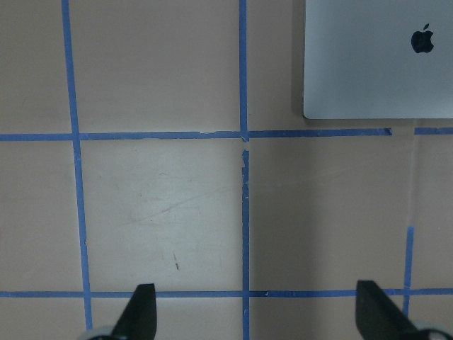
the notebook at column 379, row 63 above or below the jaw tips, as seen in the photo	Above.
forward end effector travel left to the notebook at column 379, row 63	11.6 in.
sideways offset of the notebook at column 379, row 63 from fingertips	Right: 7.4 in.
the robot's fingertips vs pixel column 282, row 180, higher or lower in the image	Lower.
